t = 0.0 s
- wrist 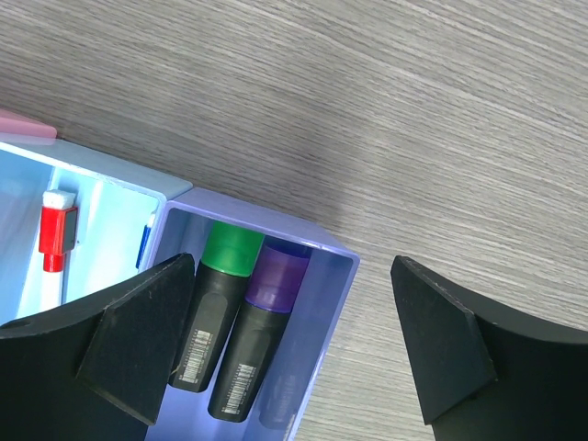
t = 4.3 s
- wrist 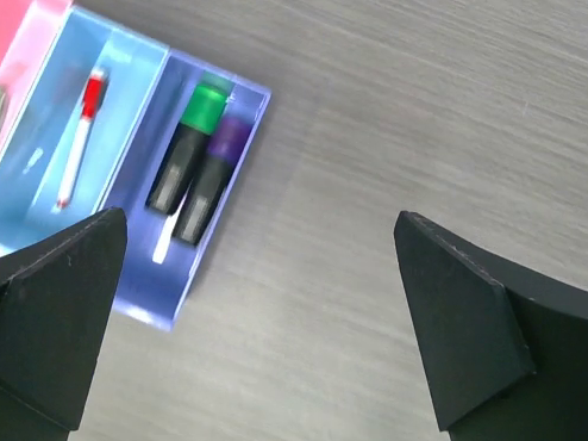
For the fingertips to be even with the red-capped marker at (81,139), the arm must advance 6.5 in.
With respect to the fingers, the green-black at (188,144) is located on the left.
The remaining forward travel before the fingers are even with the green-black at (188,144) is 6.2 in.
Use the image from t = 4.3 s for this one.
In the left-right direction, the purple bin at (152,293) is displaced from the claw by 3.3 in left.
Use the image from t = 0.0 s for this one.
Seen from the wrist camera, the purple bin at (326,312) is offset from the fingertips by 0.6 in right.
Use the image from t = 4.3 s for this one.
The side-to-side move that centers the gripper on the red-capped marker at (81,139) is 5.7 in left.
